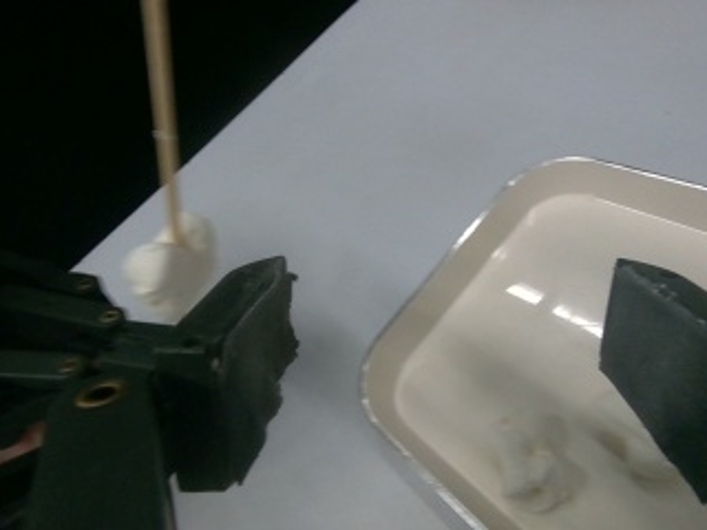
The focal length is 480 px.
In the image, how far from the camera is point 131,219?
17.31 inches

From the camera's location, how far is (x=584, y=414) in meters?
0.165

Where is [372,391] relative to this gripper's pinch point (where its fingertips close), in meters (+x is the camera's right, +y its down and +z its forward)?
(-0.011, 0.044, 0.087)

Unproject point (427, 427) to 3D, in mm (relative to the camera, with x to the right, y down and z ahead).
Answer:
(30, 66, 192)

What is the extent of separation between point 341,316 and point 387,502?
3.75 inches

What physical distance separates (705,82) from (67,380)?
0.291 m

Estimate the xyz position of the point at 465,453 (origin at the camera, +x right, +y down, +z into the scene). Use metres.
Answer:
(0.043, 0.072, 0.179)

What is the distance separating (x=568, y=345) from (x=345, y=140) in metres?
0.223

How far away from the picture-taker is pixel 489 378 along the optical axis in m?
0.191

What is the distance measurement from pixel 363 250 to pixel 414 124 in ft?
0.339

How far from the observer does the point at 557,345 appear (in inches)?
7.23

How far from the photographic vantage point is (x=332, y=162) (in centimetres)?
33.8

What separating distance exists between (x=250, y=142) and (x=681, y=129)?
31.9 centimetres

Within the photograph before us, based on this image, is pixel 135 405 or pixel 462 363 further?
pixel 462 363

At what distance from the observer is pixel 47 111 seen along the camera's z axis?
70.1cm

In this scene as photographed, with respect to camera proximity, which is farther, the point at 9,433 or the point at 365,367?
the point at 365,367

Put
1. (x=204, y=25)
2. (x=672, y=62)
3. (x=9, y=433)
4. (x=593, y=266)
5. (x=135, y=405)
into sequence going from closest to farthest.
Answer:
(x=135, y=405) → (x=9, y=433) → (x=593, y=266) → (x=672, y=62) → (x=204, y=25)

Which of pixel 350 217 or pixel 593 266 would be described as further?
pixel 350 217

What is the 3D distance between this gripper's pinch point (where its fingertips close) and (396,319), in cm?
9.7

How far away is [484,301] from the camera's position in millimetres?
212

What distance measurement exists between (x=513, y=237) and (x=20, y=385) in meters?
0.194

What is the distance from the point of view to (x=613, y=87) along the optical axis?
24.8cm

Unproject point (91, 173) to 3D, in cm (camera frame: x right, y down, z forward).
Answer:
(-39.4, -13.9, 76.2)

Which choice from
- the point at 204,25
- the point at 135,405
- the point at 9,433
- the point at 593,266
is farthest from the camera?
the point at 204,25

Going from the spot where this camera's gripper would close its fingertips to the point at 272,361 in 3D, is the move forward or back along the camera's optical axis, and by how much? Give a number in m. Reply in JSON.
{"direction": "back", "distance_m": 0.023}

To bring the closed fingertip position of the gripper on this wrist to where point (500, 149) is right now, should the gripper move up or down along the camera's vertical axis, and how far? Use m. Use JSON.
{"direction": "up", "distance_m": 0.074}

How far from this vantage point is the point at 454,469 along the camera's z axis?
0.177 meters
